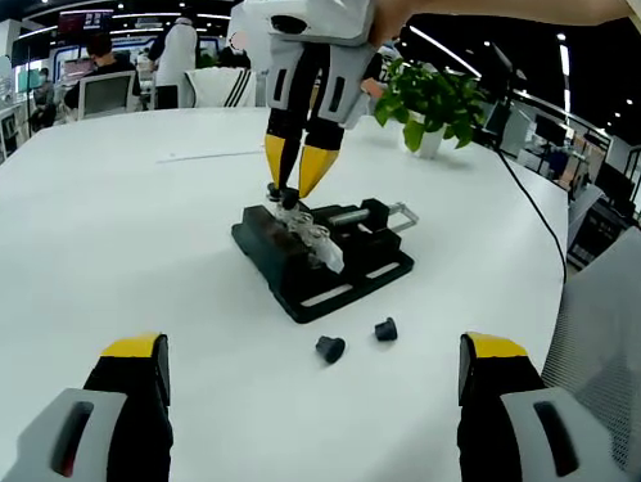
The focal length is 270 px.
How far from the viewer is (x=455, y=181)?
628 millimetres

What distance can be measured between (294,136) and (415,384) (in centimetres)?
21.0

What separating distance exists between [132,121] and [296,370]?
3.024 feet

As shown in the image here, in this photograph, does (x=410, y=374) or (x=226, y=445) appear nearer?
(x=226, y=445)

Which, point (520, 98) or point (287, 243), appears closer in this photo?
point (287, 243)

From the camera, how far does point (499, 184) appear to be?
0.739 metres

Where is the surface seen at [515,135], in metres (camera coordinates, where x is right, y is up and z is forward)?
(3.846, 1.955, 4.004)

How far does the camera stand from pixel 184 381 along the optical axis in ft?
0.461

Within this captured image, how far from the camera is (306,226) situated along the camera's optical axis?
0.224 meters

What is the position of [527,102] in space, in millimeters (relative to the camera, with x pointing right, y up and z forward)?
(4264, 2690, 3783)

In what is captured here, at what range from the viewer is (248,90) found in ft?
3.346

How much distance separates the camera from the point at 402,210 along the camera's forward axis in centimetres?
34.2

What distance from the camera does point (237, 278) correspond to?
230mm

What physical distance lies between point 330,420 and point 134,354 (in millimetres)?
119

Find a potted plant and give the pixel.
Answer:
(433, 103)

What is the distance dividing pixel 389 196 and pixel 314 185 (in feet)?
0.904

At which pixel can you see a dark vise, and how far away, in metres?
[342,291], 0.239 metres

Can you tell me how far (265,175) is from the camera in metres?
0.438

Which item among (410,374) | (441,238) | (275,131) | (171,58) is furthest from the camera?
(171,58)
